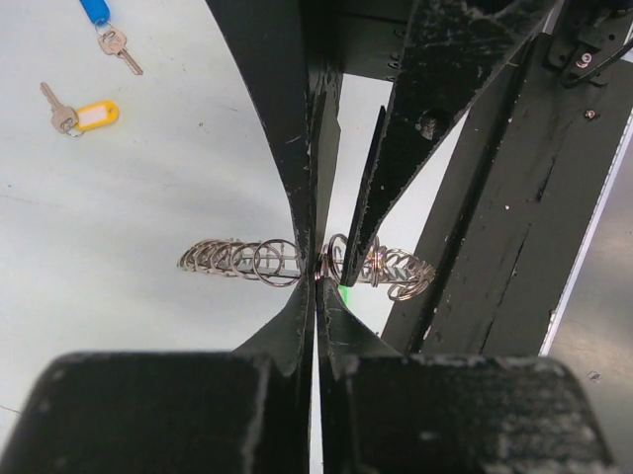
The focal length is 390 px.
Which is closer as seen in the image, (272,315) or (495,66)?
(495,66)

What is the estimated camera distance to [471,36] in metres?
0.071

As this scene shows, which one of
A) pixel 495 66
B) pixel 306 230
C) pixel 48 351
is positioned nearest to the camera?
pixel 495 66

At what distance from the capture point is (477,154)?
0.404 metres

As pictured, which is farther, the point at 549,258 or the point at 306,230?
the point at 549,258

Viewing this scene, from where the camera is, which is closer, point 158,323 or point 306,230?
point 306,230

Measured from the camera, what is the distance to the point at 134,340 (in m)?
0.384

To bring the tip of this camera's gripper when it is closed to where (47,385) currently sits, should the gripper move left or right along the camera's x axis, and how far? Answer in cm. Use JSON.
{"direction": "left", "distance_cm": 2.2}

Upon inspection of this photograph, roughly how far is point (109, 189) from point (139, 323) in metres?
0.138

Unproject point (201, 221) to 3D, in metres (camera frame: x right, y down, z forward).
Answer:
(-0.119, -0.018, 0.387)

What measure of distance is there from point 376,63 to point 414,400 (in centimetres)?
13.1

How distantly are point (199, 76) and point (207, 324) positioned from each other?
0.250m

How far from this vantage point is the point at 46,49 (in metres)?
0.381

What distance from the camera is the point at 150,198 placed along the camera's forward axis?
38.5 centimetres

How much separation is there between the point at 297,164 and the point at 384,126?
0.028 meters

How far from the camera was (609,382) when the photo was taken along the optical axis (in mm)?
405

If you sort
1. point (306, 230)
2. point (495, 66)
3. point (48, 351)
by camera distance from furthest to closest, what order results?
1. point (48, 351)
2. point (306, 230)
3. point (495, 66)

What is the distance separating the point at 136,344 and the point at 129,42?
30.3cm

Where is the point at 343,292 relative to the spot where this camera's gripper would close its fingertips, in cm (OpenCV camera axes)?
(2.6, 3.6, 24.2)

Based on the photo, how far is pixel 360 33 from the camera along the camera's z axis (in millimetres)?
115

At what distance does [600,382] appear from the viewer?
40.5 cm

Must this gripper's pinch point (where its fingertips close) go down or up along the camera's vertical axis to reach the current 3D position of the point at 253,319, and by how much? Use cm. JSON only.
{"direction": "down", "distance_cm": 6.3}

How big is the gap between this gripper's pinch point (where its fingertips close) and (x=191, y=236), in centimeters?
27.0

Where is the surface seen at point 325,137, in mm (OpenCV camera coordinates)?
(2, -33, 126)

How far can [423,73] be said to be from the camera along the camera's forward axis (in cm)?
8.2

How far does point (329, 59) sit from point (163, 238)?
32.0 cm

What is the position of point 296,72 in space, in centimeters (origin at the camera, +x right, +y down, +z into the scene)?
(-0.5, -3.9, 8.9)
